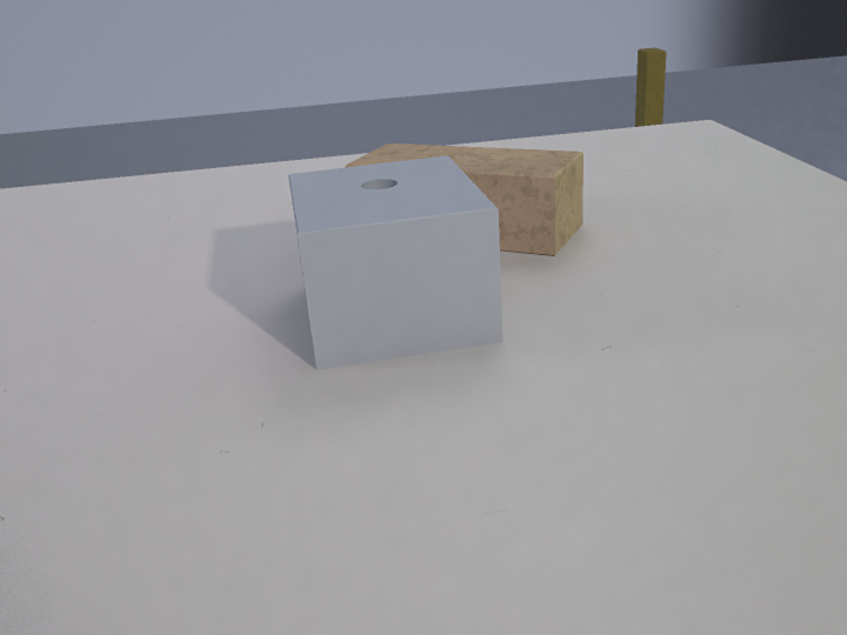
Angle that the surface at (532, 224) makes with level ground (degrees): 90 deg
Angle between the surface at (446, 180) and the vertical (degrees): 90 deg
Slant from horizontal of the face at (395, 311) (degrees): 90 deg
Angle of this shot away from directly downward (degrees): 65 deg
